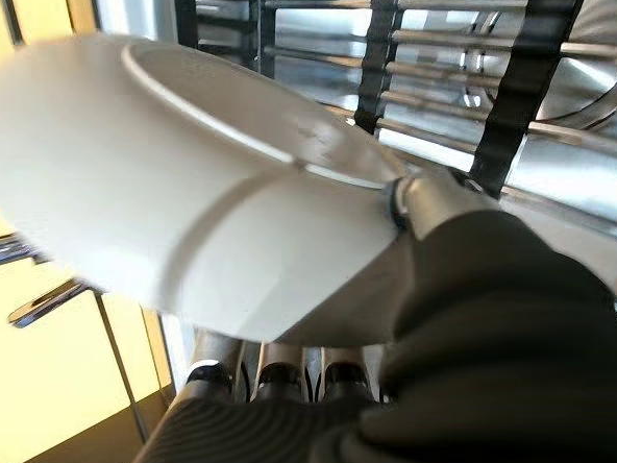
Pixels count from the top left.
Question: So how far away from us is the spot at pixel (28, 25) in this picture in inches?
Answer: approximately 10.7 in

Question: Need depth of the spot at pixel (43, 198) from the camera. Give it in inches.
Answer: approximately 2.8 in

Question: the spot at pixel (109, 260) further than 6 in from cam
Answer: no

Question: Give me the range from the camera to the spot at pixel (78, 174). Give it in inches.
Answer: approximately 2.8 in

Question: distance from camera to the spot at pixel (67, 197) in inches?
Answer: approximately 2.8 in

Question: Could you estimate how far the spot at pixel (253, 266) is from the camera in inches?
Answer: approximately 2.9 in

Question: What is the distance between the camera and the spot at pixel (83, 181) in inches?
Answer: approximately 2.8 in

